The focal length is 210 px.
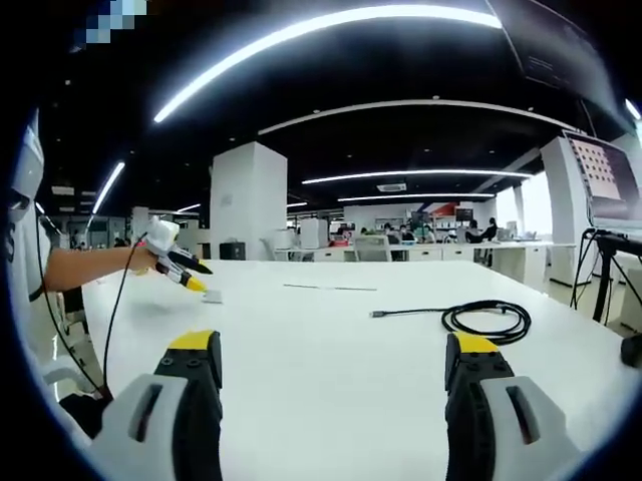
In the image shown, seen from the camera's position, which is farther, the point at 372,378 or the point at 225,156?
the point at 225,156

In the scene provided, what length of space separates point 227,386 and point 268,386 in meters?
0.04

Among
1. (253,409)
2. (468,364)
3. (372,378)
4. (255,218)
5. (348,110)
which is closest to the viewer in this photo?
(468,364)

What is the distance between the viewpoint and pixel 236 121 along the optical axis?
2.69 metres

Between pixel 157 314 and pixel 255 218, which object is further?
pixel 255 218

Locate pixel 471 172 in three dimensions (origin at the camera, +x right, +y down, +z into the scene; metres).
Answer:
(3.640, -1.871, 4.420)

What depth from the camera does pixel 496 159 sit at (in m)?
3.58

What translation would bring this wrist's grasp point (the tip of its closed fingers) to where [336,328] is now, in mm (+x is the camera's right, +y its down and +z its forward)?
(-4, 82, 200)

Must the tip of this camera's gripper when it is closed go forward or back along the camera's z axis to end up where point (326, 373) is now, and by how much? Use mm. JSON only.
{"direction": "forward", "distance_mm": 75}

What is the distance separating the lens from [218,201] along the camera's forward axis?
136.26 inches

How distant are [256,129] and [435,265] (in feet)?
11.15

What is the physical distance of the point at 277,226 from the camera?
12.666ft

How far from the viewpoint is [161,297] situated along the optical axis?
44.9cm

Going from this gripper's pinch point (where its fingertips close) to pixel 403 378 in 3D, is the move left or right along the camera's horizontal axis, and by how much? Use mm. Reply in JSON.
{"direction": "right", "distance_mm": 63}

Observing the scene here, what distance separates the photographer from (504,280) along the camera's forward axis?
50.0cm

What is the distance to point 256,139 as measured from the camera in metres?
3.32

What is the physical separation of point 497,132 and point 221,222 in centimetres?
537.7

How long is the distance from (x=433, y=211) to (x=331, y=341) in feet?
19.69

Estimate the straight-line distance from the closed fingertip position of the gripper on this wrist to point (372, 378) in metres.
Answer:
0.11

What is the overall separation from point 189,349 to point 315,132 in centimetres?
389.2

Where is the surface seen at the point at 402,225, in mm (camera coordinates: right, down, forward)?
(1911, -503, 5516)

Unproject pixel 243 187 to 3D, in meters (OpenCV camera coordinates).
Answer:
(-1.510, -0.963, 3.284)

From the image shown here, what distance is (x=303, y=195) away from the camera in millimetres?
6099

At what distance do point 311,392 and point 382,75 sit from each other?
9.436ft

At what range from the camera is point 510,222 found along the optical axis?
13.720 ft

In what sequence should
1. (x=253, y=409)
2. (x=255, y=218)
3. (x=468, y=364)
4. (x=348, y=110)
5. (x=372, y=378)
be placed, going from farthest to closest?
(x=255, y=218), (x=348, y=110), (x=372, y=378), (x=253, y=409), (x=468, y=364)
